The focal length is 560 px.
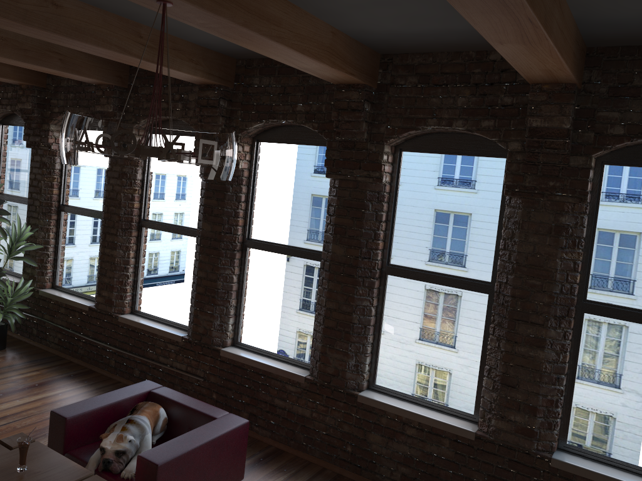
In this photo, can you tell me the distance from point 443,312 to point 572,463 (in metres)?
1.29

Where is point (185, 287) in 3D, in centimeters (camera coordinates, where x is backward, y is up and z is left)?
(-571, -75, 139)

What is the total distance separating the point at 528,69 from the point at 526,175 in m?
0.81

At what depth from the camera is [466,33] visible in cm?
354

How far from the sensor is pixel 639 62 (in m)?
3.41

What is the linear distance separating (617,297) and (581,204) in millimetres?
665

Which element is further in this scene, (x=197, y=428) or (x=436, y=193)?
(x=436, y=193)

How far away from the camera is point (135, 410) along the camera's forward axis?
3950mm

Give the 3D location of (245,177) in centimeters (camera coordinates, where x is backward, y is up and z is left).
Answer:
(-523, 35, 71)

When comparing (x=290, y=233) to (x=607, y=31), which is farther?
(x=290, y=233)

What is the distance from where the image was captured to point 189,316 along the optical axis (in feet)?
18.1

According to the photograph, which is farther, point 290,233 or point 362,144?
point 290,233

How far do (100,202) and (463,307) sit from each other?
4.37 meters

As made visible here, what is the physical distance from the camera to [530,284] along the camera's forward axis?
378cm

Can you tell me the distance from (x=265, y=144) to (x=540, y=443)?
332 cm

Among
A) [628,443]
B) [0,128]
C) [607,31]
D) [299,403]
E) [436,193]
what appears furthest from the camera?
[0,128]

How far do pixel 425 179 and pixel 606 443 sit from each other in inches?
86.8

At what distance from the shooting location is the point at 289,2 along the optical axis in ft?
10.7

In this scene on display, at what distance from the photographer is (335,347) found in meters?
4.59

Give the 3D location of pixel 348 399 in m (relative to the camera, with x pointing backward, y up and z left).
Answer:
(-4.51, -1.50, -0.22)

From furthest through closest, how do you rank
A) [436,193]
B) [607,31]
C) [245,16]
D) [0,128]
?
[0,128] > [436,193] > [607,31] > [245,16]

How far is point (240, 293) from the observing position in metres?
5.31

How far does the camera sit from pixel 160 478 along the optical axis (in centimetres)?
330
